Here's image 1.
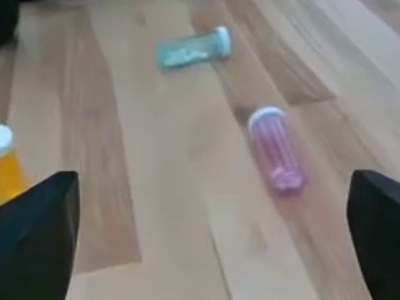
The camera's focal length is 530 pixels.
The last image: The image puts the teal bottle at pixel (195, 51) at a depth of 476 millimetres.
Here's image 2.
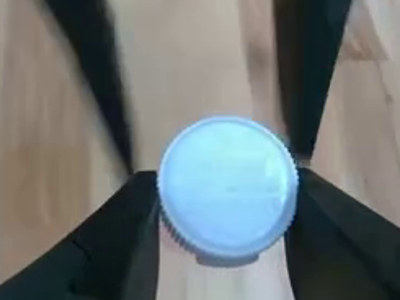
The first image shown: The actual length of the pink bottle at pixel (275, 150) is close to 63 millimetres.
